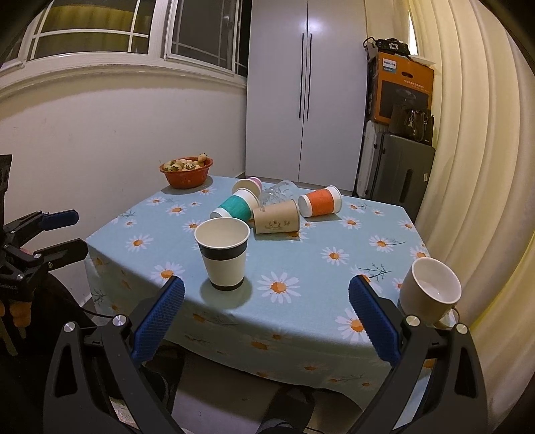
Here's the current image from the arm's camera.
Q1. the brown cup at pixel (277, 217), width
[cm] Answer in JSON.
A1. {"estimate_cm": 5.7}

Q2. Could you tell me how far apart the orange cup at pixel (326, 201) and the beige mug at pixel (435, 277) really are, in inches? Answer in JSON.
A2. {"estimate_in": 11.9}

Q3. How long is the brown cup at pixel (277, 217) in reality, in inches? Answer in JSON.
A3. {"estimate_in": 3.5}

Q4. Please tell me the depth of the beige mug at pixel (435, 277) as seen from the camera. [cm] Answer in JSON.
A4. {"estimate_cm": 24.9}

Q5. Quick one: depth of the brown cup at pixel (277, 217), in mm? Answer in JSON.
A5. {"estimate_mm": 398}

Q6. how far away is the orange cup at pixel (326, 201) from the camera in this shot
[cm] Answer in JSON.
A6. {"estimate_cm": 47.1}

